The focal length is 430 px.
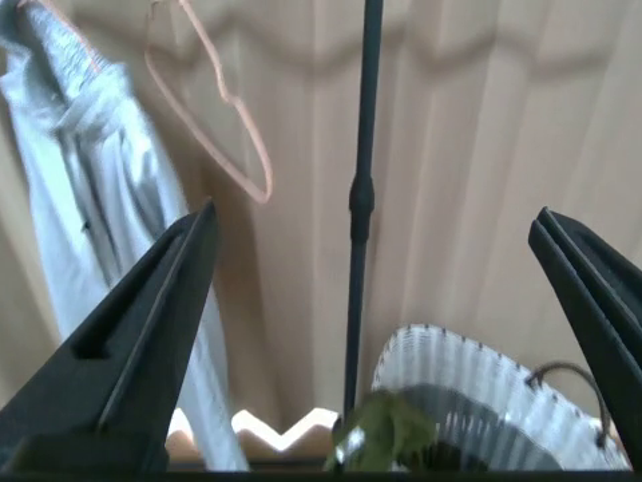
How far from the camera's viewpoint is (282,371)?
1.08 metres

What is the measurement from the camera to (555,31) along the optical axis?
646 millimetres

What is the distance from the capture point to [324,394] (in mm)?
1150

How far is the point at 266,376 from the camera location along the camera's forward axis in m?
1.09

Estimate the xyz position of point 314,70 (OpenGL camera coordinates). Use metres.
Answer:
(-0.008, 0.273, -0.707)

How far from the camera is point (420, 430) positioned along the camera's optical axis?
620mm

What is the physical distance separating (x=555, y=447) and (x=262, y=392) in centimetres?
67.3

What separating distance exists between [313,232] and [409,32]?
39.7 centimetres

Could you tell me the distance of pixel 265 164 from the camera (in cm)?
77.3

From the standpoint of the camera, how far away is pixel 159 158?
0.45m

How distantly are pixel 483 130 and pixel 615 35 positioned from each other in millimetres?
233

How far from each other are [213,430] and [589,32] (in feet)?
2.68

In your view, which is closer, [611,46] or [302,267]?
[611,46]

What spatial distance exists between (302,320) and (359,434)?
15.01 inches

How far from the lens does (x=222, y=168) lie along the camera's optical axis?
0.77m

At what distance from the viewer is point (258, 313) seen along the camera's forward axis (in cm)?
96.0

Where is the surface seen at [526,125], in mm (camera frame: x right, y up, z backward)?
(349, 196, -725)

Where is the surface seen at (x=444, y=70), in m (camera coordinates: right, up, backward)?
(0.198, 0.272, -0.691)

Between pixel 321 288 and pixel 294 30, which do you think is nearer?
pixel 294 30

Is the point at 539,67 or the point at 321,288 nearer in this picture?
the point at 539,67

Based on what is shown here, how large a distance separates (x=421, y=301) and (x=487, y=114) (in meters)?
0.40
